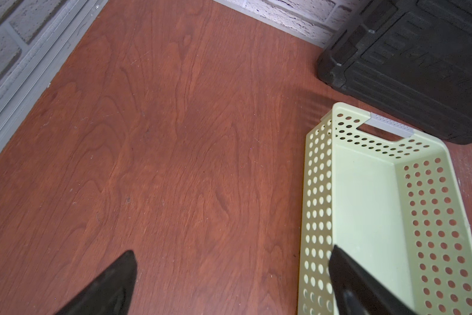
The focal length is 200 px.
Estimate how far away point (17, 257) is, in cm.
21.5
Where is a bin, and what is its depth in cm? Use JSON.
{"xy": [364, 199], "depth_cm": 34.0}
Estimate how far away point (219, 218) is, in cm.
27.7
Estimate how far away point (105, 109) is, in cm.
29.1
